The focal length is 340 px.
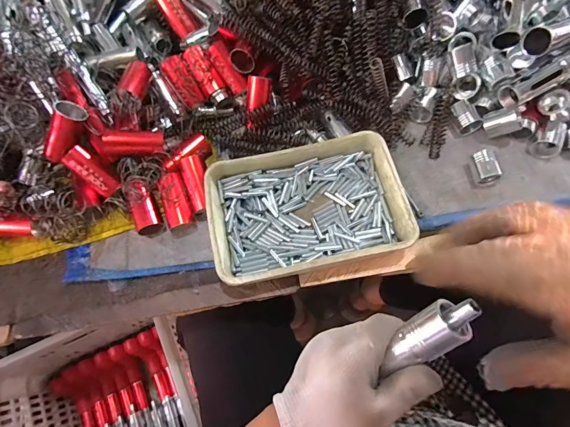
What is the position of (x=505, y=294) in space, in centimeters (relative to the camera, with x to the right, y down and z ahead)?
(11.8, 4.3, 18.1)

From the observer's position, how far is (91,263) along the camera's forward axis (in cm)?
37.7

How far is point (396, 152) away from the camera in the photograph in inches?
16.35

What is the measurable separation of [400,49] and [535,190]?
228mm

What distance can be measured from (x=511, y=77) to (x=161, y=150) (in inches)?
16.25

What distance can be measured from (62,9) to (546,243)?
1.807 ft

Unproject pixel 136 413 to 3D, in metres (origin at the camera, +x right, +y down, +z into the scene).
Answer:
(-0.351, 0.473, 0.801)

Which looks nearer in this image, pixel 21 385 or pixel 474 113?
pixel 474 113

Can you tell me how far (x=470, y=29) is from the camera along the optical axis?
0.406 meters

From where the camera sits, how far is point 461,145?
411 mm

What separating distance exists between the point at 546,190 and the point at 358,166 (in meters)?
0.212

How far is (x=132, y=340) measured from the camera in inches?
31.33

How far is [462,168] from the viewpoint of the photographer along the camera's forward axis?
1.313 feet

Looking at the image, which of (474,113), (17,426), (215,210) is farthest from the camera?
(17,426)

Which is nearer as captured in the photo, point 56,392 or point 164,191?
point 164,191

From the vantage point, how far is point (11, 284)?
14.79 inches

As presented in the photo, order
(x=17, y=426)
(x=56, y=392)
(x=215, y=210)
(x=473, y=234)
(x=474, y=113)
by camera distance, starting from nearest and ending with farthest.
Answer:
(x=473, y=234) → (x=215, y=210) → (x=474, y=113) → (x=17, y=426) → (x=56, y=392)

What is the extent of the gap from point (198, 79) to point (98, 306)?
28.5 cm

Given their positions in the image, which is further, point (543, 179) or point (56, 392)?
point (56, 392)

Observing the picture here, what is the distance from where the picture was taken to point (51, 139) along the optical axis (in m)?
0.359

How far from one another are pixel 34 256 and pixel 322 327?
66.2cm

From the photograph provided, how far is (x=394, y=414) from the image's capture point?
0.231m

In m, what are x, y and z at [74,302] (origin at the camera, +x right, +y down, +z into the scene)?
(-0.226, 0.096, 0.365)
